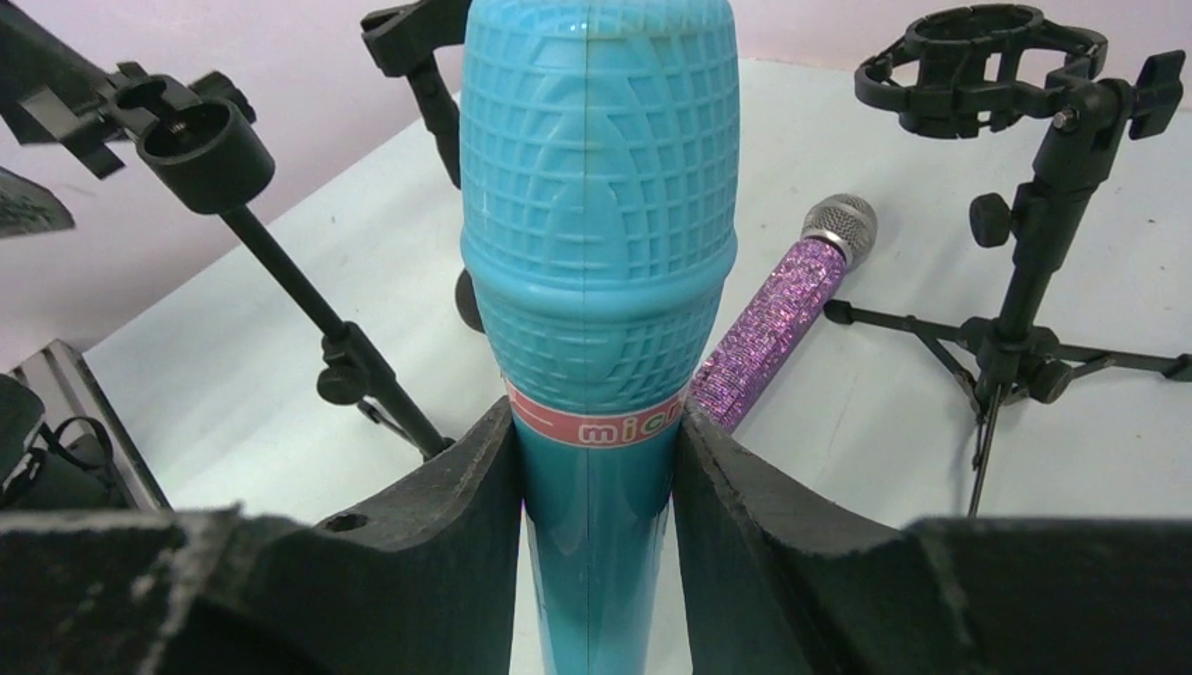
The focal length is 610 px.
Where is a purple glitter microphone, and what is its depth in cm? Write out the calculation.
Position in the image: (747, 359)
Opposite edges: (761, 289), (809, 326)
Span in the image = sqrt((809 - 761)^2 + (326 - 289)^2) = 61 px
Physical span ≈ 3.9 cm
Depth = focal length * physical span / span in the image = 610 * 3.9 / 61 = 39.0 cm
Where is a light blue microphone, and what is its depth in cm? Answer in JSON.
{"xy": [602, 97], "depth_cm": 7.2}
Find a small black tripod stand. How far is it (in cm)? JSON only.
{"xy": [187, 123], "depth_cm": 17.6}
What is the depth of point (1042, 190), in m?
0.228
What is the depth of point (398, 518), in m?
0.075
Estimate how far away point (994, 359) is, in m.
0.294
